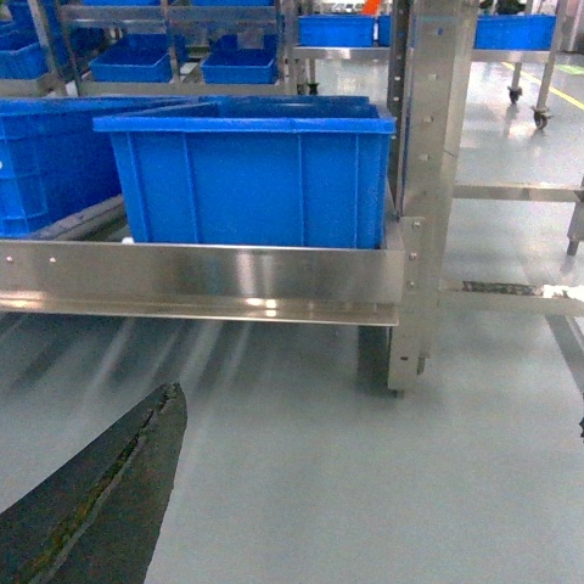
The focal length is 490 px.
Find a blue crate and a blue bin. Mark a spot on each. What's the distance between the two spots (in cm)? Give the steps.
Blue crate: pixel (230, 170), depth ≈ 58.4 cm
Blue bin: pixel (22, 163), depth ≈ 64.4 cm
Gap in the image plane ≈ 29.1 cm
Depth gap = 64.4 - 58.4 = 6.0 cm
Distance = √(gap in the image plane² + depth gap²) = √(29.1² + 6.0²) = 29.7 cm
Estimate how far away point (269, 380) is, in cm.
95.1
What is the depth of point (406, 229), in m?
0.71
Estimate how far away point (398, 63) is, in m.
1.13
